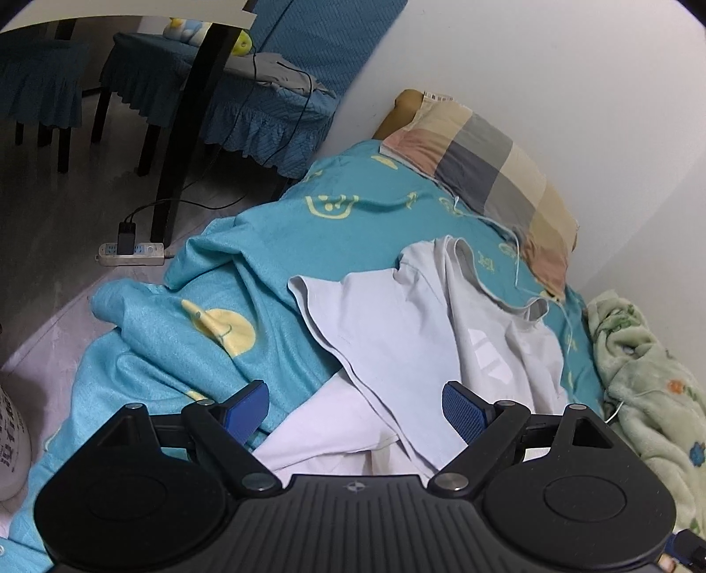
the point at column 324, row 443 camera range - 0.190 metres
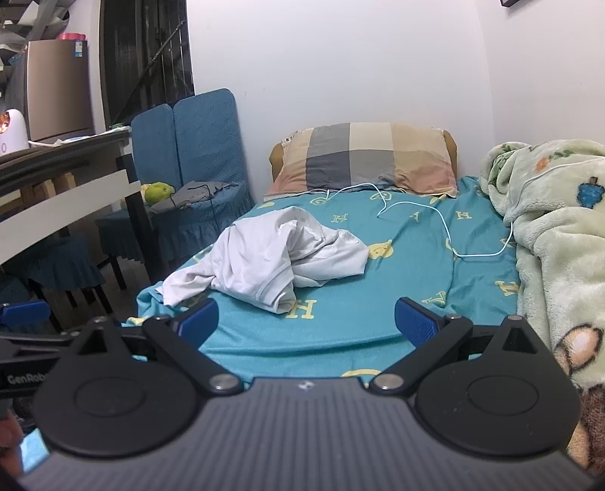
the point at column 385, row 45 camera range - 1.071 metres
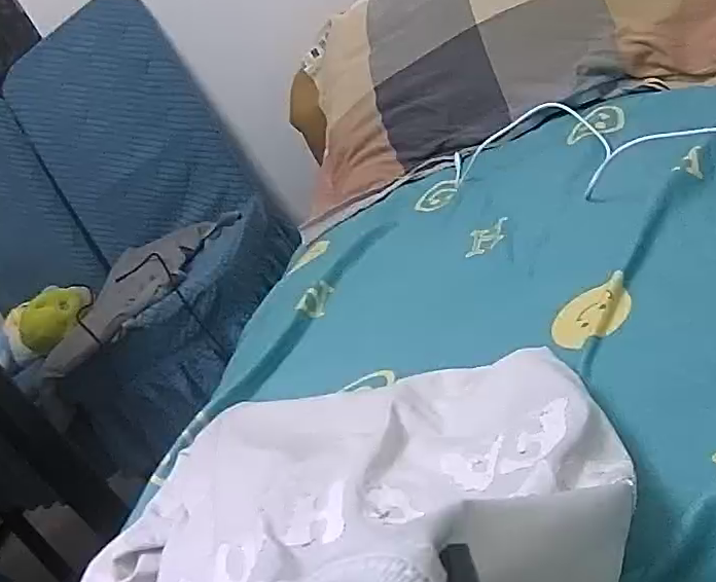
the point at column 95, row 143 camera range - 1.473 metres
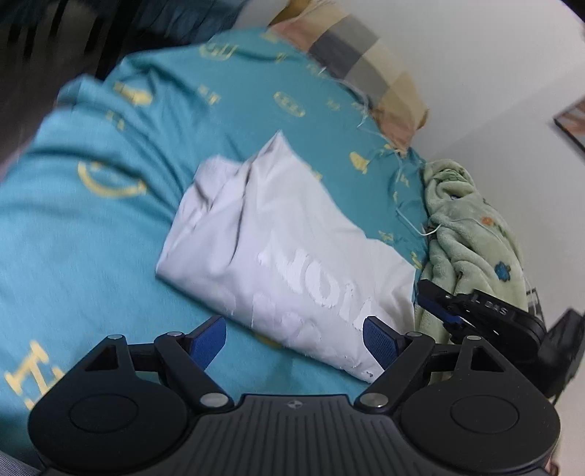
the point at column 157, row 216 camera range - 0.216 metres
